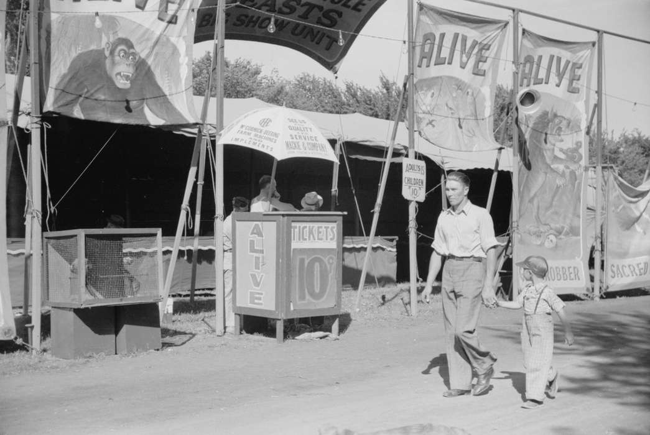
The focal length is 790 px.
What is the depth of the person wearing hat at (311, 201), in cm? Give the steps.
Endpoints: (300, 201), (323, 201)
Actual size ~ 32.5 cm
Size in pixels = 323 - 300 = 23 px
Depth = focal length * actual size / size in pixels = 790 * 32.5 / 23 = 1116.3 cm
